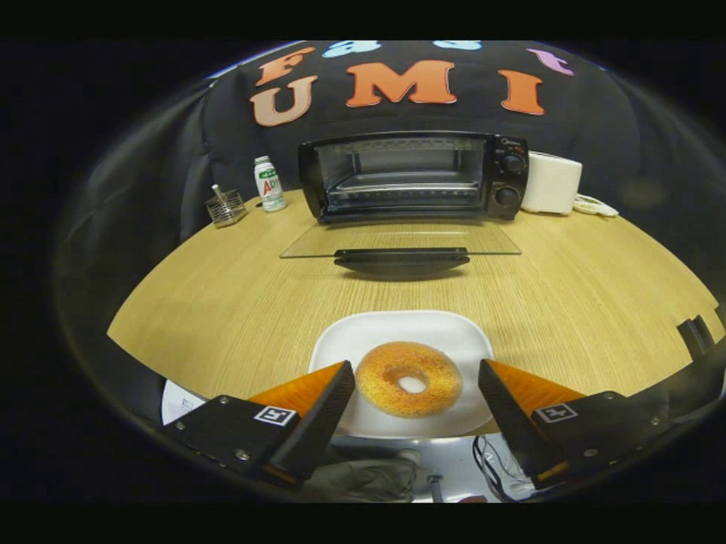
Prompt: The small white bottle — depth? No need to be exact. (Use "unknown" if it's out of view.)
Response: 56 centimeters.

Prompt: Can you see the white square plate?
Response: Yes.

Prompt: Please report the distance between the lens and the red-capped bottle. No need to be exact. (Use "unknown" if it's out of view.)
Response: unknown

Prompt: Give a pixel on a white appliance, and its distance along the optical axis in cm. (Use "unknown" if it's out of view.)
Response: <552, 183>, 32 centimeters

